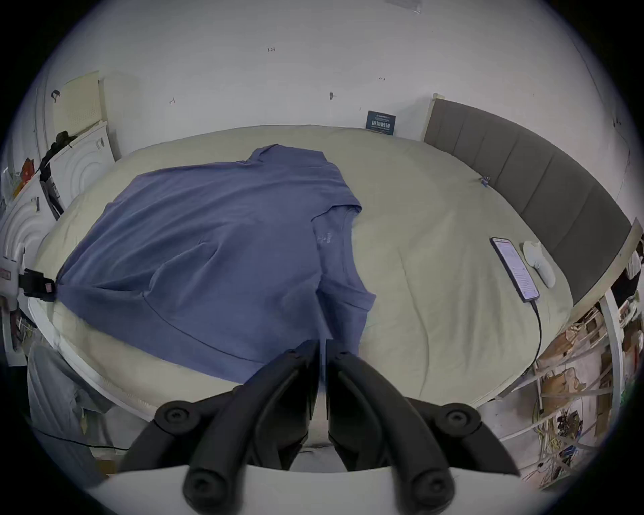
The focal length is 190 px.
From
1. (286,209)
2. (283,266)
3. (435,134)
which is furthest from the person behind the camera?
(435,134)

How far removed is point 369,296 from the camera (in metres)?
0.205

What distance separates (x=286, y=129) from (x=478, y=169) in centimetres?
84.3

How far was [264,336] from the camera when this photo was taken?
0.172 metres

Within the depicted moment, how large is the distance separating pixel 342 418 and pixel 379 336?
0.124m

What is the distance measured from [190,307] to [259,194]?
8.64 inches

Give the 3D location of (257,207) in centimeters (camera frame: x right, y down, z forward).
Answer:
(-10.5, -8.2, 29.2)

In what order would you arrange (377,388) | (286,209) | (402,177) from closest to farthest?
(377,388) → (286,209) → (402,177)

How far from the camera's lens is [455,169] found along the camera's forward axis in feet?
1.703

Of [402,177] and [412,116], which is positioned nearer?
[402,177]

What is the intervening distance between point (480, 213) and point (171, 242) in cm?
64.1

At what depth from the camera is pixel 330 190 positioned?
33.7 cm

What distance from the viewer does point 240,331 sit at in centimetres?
17.2

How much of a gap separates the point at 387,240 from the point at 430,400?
0.716ft

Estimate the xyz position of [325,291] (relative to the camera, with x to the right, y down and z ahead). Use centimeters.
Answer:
(0.3, 3.6, 20.4)

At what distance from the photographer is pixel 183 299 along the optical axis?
0.179m

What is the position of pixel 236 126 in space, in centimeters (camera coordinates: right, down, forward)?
(-49.5, -76.3, 86.3)

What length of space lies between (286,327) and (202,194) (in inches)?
11.79

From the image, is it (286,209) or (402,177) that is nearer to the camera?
(286,209)

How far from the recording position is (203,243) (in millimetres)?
225

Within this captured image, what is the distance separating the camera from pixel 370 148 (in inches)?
22.47

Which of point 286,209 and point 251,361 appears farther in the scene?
point 286,209

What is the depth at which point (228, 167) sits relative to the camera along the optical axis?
37.9 centimetres
